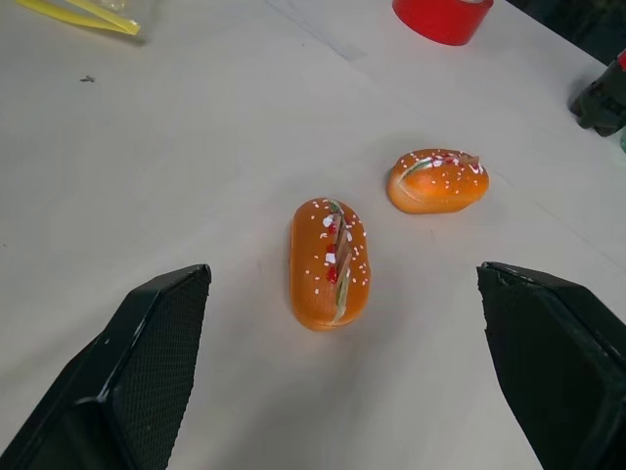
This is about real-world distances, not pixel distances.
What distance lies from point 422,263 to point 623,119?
1.110 feet

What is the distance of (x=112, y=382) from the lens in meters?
0.058

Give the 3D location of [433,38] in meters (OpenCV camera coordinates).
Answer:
(0.152, -0.238, 0.459)

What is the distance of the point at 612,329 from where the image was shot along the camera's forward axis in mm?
62

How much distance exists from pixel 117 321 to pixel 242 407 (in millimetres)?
128

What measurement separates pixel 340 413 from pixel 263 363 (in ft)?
0.150

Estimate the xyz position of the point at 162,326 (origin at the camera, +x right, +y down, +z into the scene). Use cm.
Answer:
(-2.7, 1.7, 7.2)

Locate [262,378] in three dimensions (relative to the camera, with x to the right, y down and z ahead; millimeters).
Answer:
(-22, 70, 191)

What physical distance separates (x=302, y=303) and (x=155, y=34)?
0.886 ft

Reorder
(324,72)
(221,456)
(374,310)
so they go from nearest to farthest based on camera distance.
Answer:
(221,456) → (374,310) → (324,72)

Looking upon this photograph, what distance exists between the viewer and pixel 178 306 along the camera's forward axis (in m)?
0.080

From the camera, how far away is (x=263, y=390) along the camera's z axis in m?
0.187

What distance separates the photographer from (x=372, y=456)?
7.15 inches

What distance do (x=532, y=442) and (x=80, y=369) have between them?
0.269ft

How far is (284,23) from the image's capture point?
394 mm

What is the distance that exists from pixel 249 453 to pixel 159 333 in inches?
4.88

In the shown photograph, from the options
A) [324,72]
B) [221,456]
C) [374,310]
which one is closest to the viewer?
[221,456]

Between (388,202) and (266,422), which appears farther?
(388,202)

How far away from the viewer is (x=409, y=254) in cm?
26.5

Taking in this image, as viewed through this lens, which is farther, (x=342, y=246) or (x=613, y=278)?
(x=613, y=278)

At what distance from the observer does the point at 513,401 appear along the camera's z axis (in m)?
0.080

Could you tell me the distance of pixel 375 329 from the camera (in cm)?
22.4

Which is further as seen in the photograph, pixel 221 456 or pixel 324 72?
pixel 324 72
